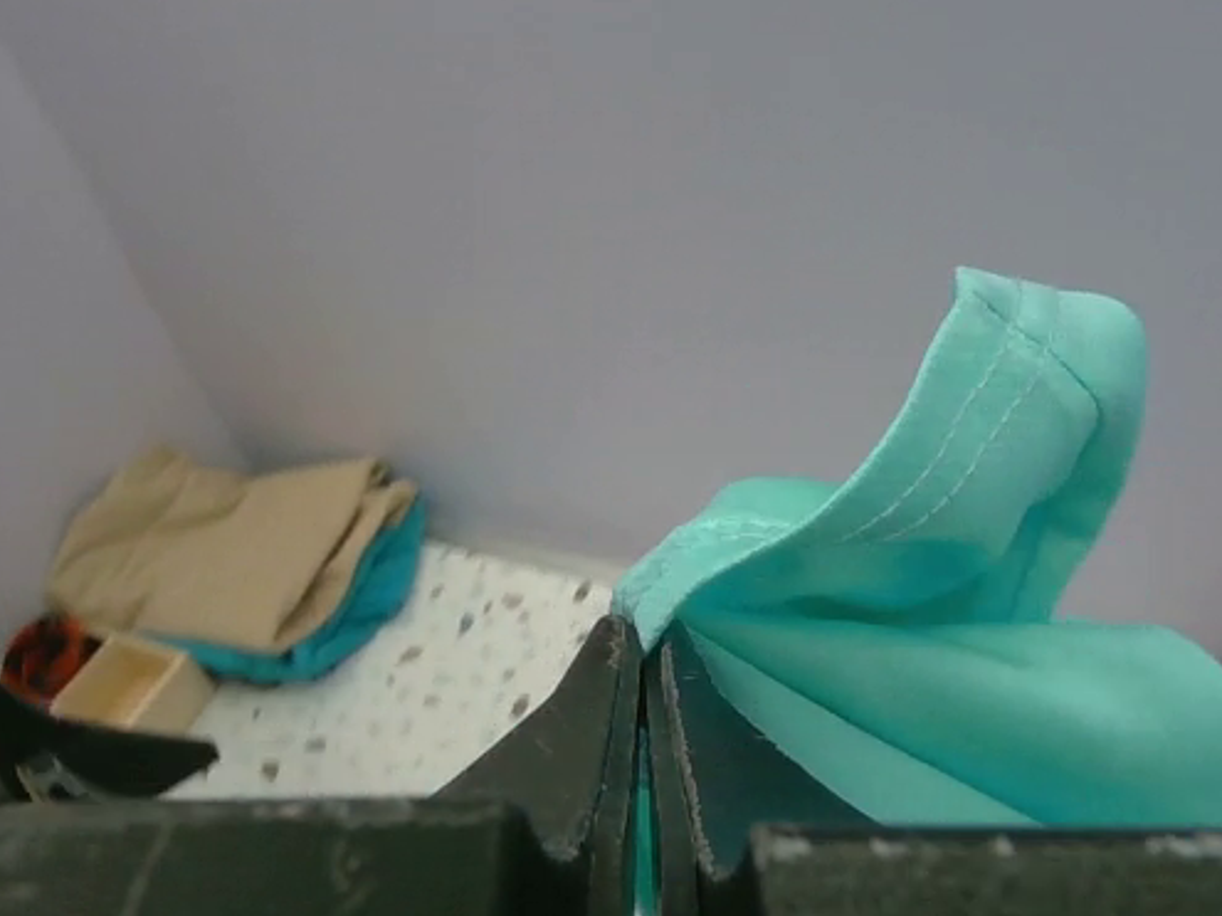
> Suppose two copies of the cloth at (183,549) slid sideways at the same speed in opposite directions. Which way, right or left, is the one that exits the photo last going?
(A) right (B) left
(A) right
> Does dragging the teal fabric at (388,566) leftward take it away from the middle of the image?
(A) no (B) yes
(B) yes
